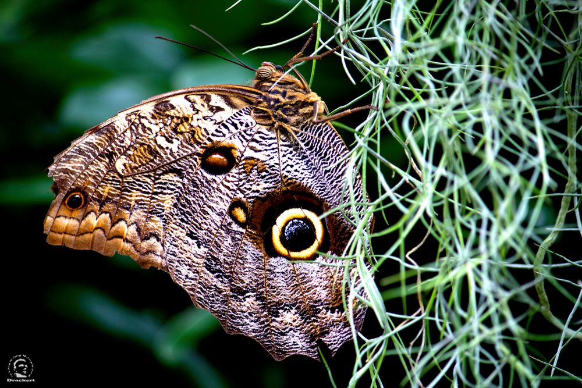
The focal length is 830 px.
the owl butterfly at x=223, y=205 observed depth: 10.6 inches
